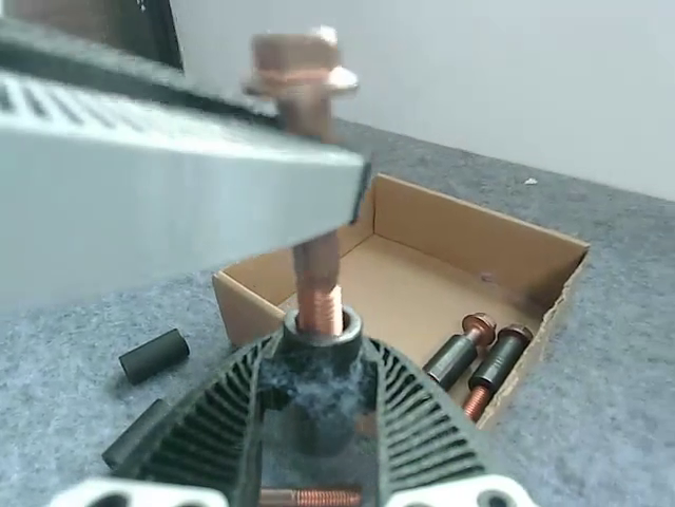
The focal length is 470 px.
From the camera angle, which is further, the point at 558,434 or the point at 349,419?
the point at 558,434

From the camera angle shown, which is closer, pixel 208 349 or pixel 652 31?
pixel 208 349

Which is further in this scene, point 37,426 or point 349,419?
point 37,426

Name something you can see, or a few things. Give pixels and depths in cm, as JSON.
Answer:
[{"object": "black sleeve", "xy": [317, 394], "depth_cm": 10.4}]

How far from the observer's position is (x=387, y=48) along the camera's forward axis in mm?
495

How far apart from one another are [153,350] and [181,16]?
0.564 metres

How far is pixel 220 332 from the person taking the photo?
11.60 inches

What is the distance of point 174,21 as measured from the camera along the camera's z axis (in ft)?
2.230

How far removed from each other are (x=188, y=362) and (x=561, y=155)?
366mm

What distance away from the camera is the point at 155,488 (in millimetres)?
73

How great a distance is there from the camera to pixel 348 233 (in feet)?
1.131

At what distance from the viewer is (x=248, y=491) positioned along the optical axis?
0.081 m

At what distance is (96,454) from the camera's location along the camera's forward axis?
0.757ft

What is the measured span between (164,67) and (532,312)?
63.7 cm

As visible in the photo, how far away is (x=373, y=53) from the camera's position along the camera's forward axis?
0.507m

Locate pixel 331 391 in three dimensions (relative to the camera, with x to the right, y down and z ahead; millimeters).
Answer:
(-4, 30, 105)

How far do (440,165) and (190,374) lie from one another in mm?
310

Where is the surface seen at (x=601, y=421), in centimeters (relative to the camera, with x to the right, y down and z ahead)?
(12.5, 8.4, 23.7)
